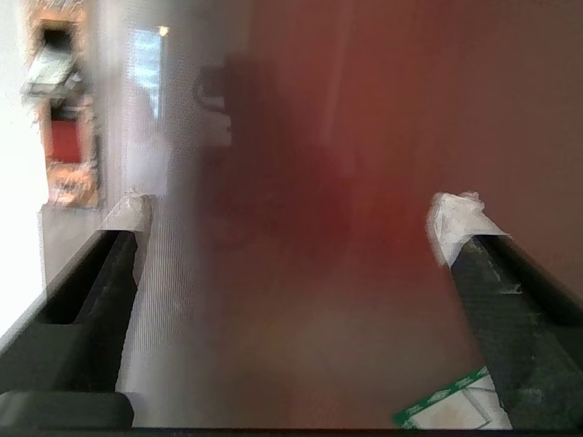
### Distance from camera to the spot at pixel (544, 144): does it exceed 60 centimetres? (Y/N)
N

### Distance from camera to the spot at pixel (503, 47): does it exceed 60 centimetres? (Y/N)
N

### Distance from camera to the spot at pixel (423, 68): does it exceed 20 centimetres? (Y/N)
Y

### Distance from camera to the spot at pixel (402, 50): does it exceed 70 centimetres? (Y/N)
N

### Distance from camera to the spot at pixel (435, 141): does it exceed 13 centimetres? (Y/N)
Y

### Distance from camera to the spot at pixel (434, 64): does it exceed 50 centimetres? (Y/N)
N

